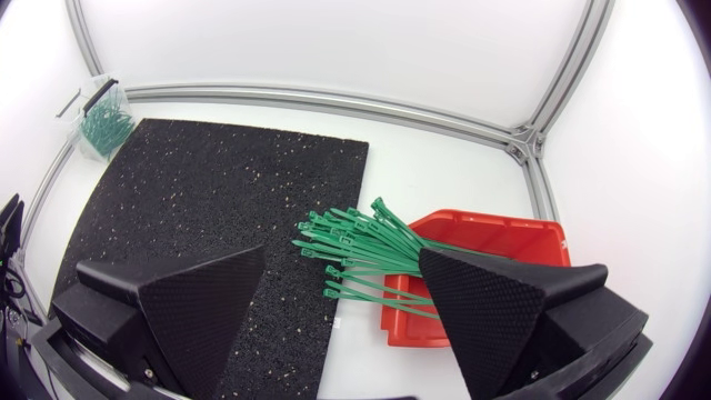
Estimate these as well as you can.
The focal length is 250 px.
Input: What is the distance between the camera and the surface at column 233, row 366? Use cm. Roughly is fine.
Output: 24 cm, roughly.
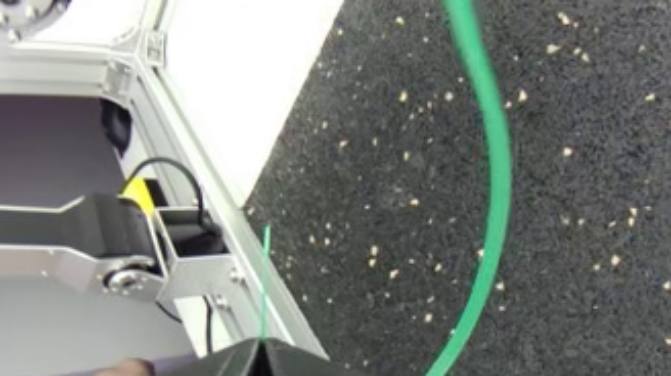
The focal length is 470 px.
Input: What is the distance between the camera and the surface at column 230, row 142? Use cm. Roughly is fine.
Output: 48 cm, roughly.
